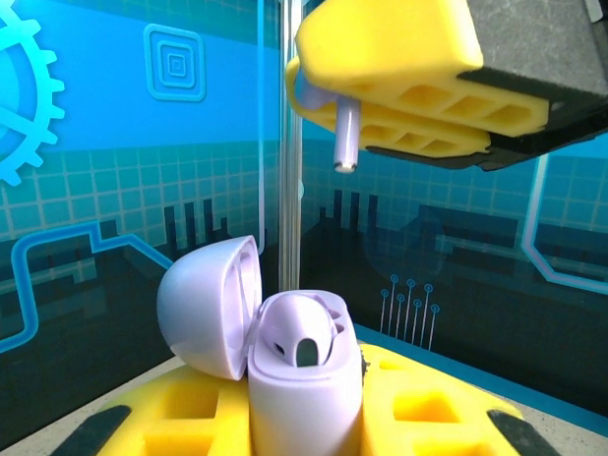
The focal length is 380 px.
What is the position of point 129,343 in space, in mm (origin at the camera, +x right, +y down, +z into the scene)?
(-305, 202, 663)

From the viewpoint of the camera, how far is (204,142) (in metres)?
0.714

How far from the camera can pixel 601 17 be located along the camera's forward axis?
0.283ft

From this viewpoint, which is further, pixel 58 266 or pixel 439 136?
pixel 58 266

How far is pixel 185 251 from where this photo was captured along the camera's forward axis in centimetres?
72.6

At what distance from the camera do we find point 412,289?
2.589 feet

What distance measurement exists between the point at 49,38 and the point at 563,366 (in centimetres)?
92.2

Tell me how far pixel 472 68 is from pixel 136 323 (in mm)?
705

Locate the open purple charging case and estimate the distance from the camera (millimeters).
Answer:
[302,385], 57 millimeters

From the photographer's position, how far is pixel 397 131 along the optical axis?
11.3cm

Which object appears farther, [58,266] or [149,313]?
[149,313]

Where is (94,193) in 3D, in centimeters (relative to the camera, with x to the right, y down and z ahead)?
(-31.6, -5.3, 57.3)

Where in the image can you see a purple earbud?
[346,134]

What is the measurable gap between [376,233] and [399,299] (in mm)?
148

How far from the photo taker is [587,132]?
0.360 feet

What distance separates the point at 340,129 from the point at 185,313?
56 millimetres

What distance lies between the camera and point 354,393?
0.198 feet

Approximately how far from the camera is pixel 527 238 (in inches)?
25.14

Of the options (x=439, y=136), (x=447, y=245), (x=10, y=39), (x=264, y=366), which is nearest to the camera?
(x=264, y=366)
